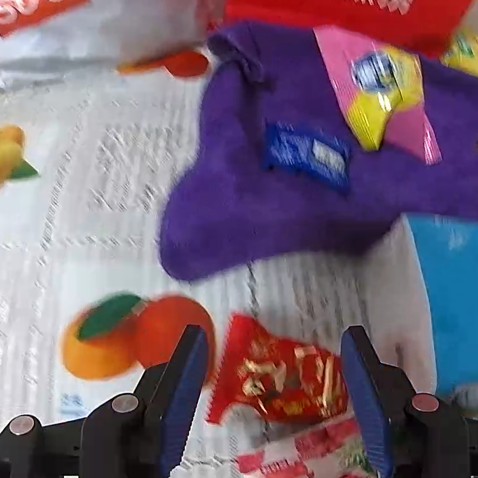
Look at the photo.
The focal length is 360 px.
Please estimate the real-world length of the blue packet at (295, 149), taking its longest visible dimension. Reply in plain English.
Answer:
My estimate is 5.6 cm.
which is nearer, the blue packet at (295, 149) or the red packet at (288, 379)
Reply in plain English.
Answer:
The red packet is in front.
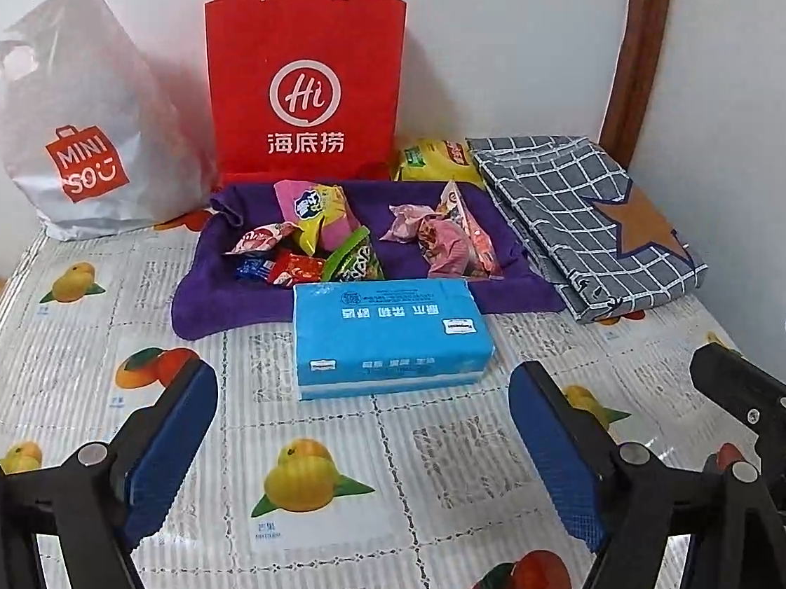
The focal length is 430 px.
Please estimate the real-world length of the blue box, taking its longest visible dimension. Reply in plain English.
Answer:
My estimate is 15.3 cm.
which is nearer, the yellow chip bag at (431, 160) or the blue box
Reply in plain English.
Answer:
The blue box is in front.
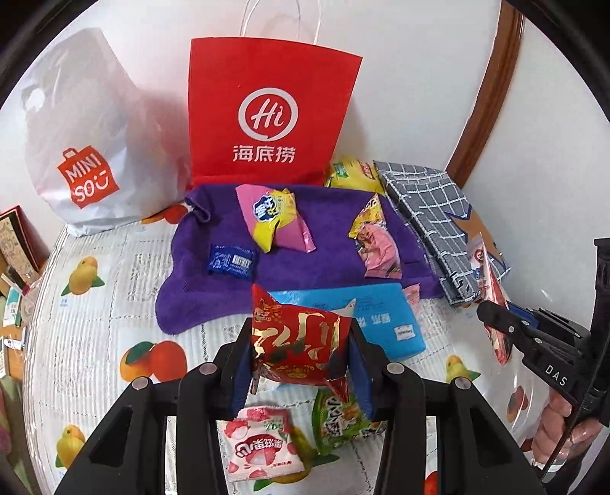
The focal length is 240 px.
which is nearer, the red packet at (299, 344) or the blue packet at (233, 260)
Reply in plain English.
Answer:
The red packet is in front.
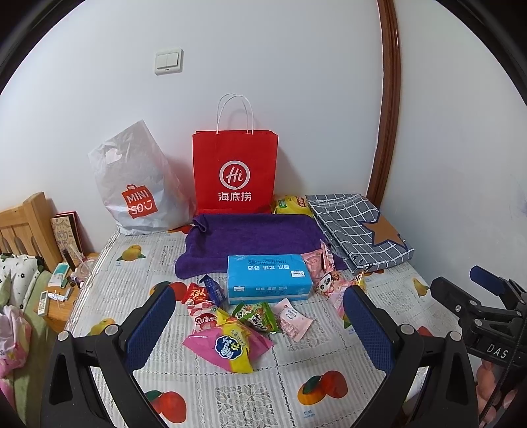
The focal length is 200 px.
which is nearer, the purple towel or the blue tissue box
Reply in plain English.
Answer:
The blue tissue box is in front.
